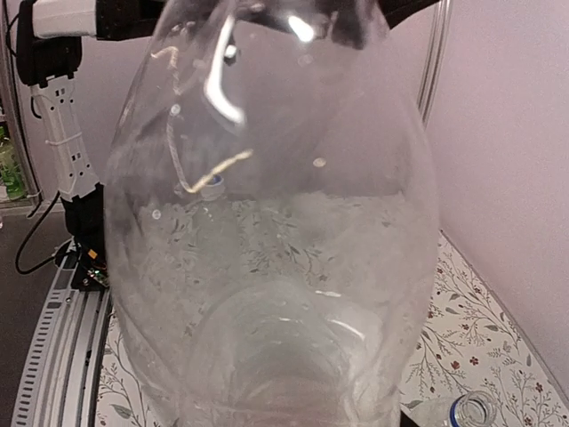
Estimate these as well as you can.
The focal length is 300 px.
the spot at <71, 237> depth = 0.54 m
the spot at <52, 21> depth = 0.24 m
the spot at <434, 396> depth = 0.34 m
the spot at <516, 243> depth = 0.47 m
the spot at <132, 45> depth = 0.51 m
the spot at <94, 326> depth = 0.39 m
